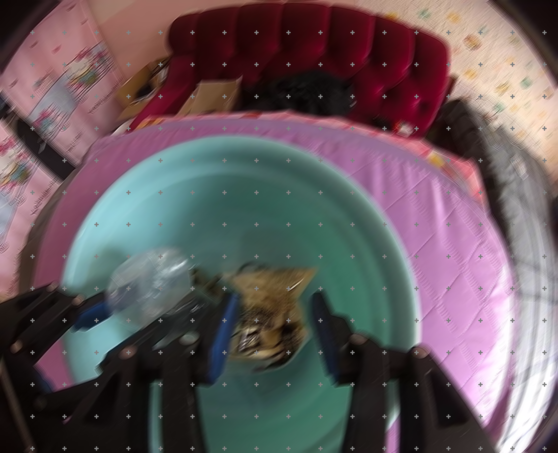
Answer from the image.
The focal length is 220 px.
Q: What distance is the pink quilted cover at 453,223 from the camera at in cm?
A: About 19.9 centimeters
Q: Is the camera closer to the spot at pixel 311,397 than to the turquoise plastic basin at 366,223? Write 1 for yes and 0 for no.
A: 0
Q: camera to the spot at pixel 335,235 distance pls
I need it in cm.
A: About 14.1 centimeters
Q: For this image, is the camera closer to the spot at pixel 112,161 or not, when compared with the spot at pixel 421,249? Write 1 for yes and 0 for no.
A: 0
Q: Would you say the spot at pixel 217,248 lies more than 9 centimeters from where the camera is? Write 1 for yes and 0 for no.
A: 1
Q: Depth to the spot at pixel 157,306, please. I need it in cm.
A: About 11.5 centimeters
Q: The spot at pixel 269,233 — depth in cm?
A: About 18.9 centimeters
